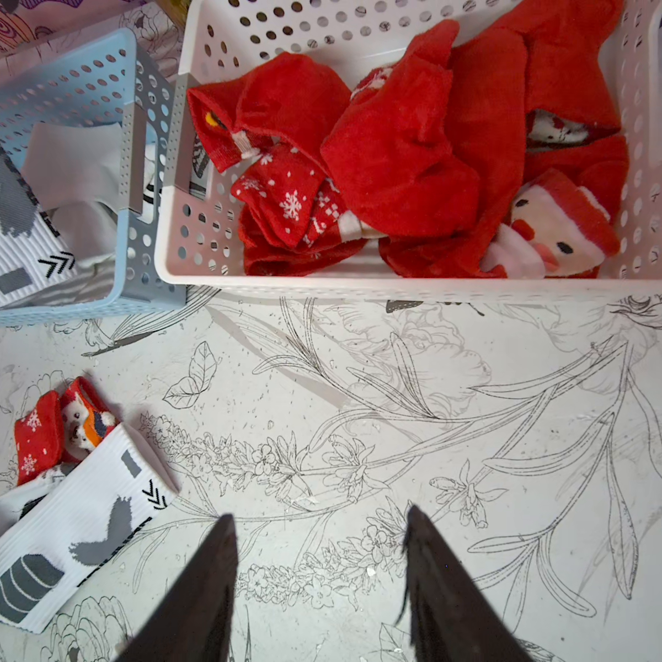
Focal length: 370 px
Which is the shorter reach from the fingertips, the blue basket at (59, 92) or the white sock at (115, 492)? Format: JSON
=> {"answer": "white sock"}
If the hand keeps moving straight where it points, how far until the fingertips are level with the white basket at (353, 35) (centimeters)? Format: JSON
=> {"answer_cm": 28.9}
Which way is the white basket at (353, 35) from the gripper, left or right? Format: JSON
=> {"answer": "right"}
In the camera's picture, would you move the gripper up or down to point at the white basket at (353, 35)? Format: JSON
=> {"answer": "up"}
